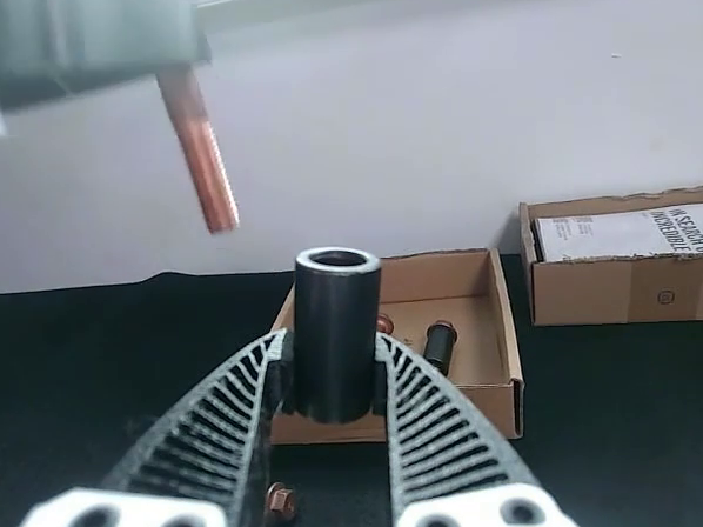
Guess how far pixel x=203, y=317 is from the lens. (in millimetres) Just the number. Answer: 472
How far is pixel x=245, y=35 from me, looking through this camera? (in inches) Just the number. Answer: 16.9
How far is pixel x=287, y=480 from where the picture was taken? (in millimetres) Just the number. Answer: 303
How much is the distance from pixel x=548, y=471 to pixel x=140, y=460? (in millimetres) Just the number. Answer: 243
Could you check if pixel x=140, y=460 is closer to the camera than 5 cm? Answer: no
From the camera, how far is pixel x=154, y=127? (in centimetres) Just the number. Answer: 48.1
